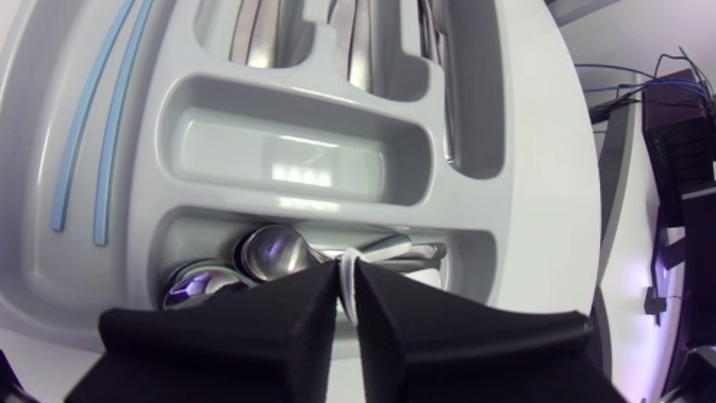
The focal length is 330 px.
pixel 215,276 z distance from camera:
13.3 centimeters
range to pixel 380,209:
15.2 centimeters
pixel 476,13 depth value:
20.9 centimeters
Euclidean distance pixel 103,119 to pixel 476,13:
25.4 centimeters
